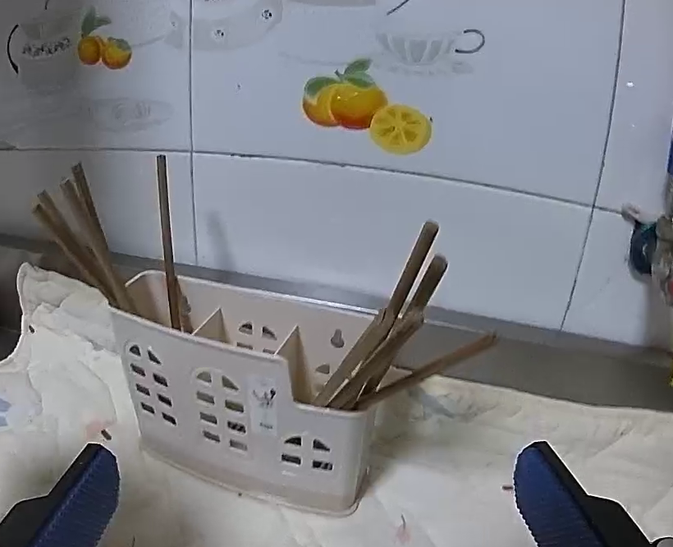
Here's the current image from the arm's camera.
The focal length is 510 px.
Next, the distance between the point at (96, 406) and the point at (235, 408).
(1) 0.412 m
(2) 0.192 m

2

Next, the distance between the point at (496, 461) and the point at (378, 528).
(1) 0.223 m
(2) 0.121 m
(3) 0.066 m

2

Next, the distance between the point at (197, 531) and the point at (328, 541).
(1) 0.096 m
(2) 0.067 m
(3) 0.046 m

1

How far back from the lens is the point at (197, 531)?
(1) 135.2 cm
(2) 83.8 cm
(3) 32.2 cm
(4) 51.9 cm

3

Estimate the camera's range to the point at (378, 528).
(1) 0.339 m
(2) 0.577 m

1

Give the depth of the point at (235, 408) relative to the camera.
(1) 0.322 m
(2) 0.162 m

1

